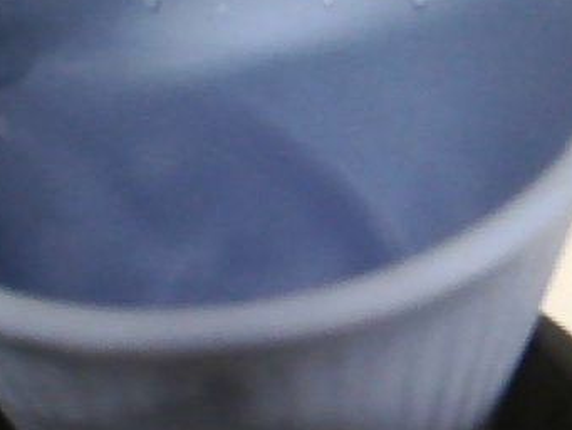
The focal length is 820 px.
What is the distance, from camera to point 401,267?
0.201 feet

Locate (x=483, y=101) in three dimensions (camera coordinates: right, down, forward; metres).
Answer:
(0.026, -0.015, 0.109)

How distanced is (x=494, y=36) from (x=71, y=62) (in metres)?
0.059

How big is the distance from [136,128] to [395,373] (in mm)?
71

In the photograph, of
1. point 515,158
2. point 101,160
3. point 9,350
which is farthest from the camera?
point 101,160

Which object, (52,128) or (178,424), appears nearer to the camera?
(178,424)

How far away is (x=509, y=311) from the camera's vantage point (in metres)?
0.073

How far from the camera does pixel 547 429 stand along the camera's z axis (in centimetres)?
10.0

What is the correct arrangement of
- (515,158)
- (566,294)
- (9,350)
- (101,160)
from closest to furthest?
(9,350) < (515,158) < (101,160) < (566,294)

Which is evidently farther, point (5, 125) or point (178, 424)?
point (5, 125)

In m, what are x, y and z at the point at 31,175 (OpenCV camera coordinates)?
(-0.036, -0.006, 0.117)

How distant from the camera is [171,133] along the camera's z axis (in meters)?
0.129

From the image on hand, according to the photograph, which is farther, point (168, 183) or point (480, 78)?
point (168, 183)

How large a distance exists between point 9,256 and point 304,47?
0.054 meters

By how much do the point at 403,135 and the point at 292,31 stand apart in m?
0.023

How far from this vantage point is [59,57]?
0.377 ft

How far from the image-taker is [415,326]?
0.063 metres

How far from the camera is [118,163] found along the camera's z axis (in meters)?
0.126

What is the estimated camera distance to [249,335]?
0.059 m

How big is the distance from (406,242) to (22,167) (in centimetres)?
6.1

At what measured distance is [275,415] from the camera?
68 mm

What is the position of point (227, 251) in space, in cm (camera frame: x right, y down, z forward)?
(-1.0, 0.6, 14.1)

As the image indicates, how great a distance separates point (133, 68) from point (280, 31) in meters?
0.023
